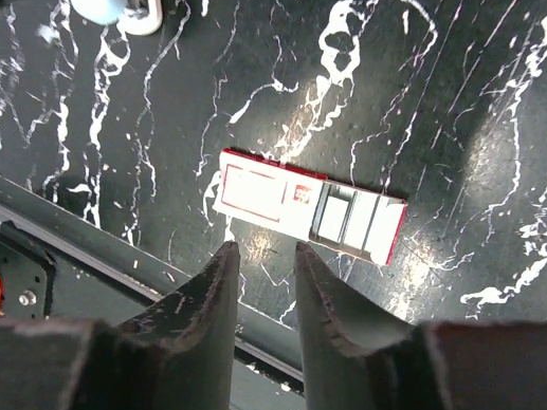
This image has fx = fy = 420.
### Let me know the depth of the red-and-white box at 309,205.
It's roughly 244 mm from the lens.

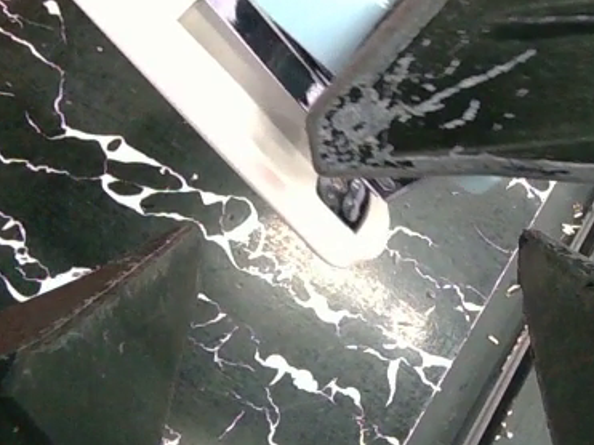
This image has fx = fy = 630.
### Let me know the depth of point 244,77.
It's roughly 112 mm from the lens.

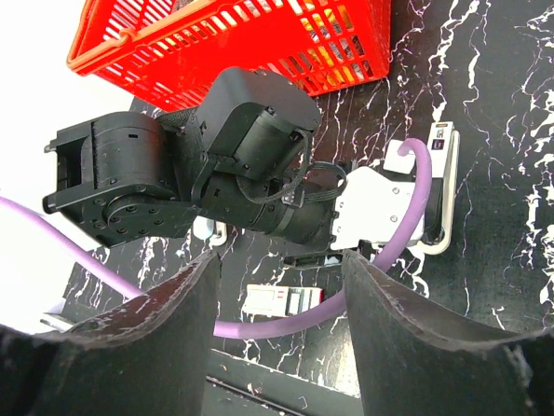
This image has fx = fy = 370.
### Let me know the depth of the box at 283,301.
It's roughly 478 mm from the lens.

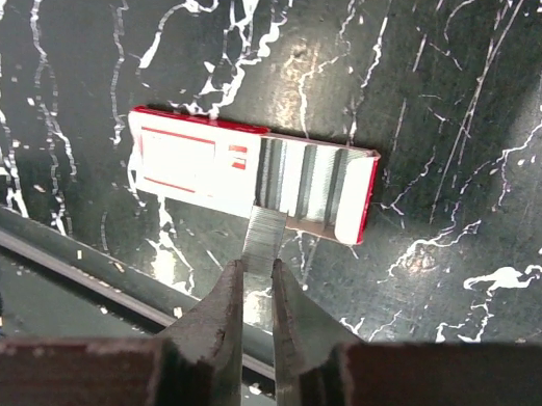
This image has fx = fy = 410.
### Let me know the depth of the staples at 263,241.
It's roughly 141 mm from the lens.

